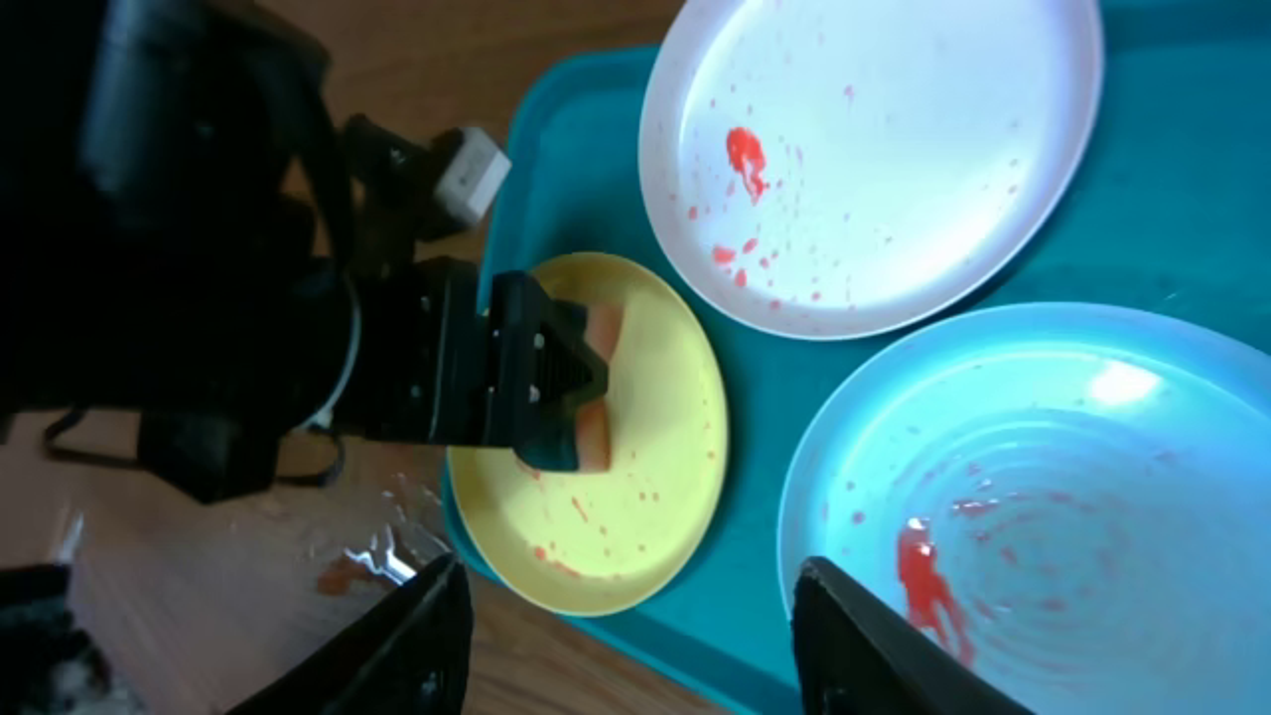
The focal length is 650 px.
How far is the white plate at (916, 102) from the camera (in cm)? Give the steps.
Real size ~ 17.9 cm
Opposite edges: (640, 169), (1073, 169)
Size in pixels = 1073 - 640 = 433 px
Distance from the camera = focal length * real size / size in pixels = 650 * 17.9 / 433 = 26.9 cm
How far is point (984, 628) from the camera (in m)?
0.239
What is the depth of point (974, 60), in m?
0.252
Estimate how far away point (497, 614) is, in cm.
38.7
